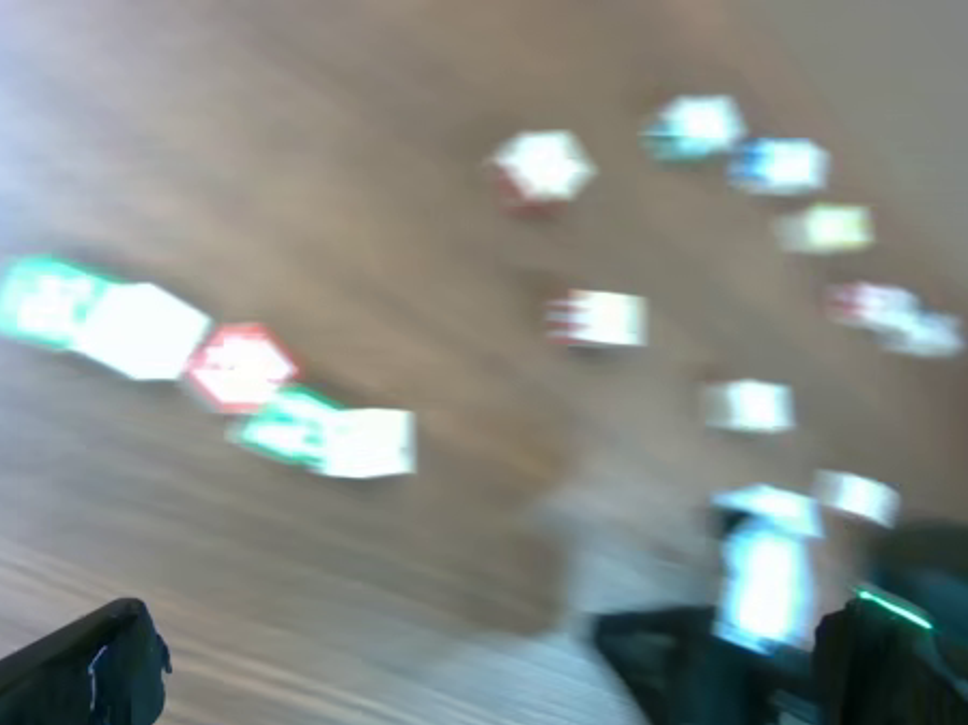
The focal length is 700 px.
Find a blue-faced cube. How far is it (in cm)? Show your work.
Location: (779, 168)
Edges: (778, 138), (778, 194)
Size in pixels = 194 - 138 = 56 px
True size ≈ 4.0 cm
Distance = focal length · true size / size in pixels = 700 · 4.0 / 56 = 50.0 cm
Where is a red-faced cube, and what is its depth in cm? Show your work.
Location: (244, 366)
Edges: (209, 338), (270, 399)
Size in pixels = √((270 - 209)² + (399 - 338)²) = 86 px
True size ≈ 3.6 cm
Distance = focal length · true size / size in pixels = 700 · 3.6 / 86 = 29.3 cm
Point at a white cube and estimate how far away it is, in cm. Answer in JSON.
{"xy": [749, 407], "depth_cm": 47.4}
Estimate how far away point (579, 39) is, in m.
0.43
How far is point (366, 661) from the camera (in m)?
0.36
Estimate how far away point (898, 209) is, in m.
0.62
